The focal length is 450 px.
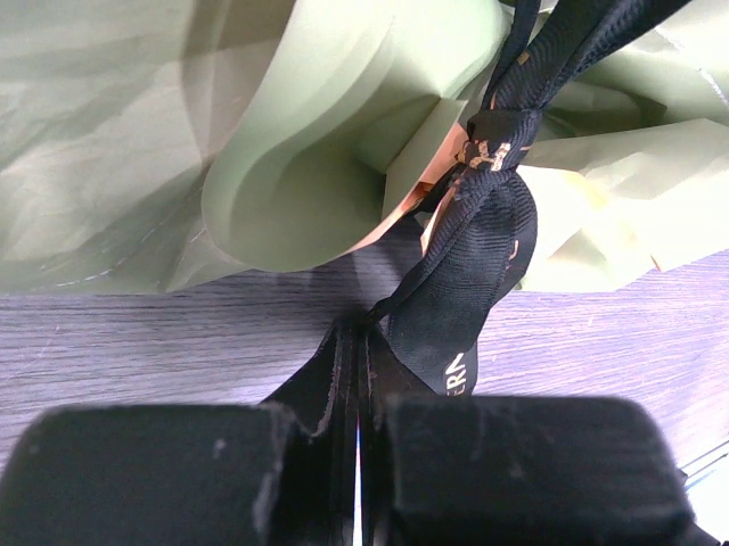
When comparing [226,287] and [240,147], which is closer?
[240,147]

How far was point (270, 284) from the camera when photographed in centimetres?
13.2

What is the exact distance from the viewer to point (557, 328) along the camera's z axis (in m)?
0.236

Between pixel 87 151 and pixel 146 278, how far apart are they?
33 millimetres

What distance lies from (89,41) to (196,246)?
0.158 feet

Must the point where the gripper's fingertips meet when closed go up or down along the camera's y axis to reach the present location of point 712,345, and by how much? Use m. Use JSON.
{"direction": "down", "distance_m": 0.047}

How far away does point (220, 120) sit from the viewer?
0.104 meters

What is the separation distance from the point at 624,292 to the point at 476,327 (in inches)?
7.10

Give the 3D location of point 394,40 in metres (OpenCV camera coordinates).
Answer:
(0.006, -0.051, 0.096)

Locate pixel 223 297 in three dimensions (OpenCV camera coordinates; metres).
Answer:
(-0.040, 0.006, 0.125)

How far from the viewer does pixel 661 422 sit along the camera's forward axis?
1.346 feet

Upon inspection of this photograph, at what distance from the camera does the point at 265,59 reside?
0.336 feet

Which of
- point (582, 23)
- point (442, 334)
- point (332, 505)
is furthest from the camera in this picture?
point (442, 334)

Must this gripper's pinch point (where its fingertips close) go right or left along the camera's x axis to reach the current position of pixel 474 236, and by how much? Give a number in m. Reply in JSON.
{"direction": "right", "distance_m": 0.029}

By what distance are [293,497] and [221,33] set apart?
0.096m

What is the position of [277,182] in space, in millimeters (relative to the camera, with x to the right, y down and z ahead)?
(-22, -23, 110)

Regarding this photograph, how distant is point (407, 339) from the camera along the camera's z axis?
13.9 cm

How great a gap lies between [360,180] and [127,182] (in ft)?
0.183

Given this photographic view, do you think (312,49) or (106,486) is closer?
(106,486)

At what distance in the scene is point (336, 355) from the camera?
0.107m

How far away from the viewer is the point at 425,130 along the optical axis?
10.6 centimetres

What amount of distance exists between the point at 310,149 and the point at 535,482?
9.5 centimetres

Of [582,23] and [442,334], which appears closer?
[582,23]

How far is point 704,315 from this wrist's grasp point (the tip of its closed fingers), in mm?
358

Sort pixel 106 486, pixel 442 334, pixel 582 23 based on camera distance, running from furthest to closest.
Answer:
pixel 442 334 > pixel 582 23 > pixel 106 486

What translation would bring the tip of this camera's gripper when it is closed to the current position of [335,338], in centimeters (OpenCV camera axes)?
(-0.5, -0.1, -2.8)

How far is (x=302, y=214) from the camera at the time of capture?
113 millimetres
